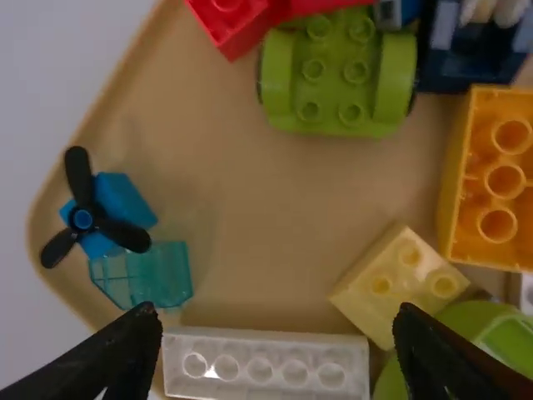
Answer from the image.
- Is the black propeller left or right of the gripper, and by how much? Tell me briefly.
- Roughly 90 millimetres left.
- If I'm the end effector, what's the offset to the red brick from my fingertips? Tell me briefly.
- It's 19 millimetres left, 80 millimetres up and 90 millimetres forward.
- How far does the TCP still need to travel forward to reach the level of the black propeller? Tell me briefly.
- That'd be 62 millimetres.
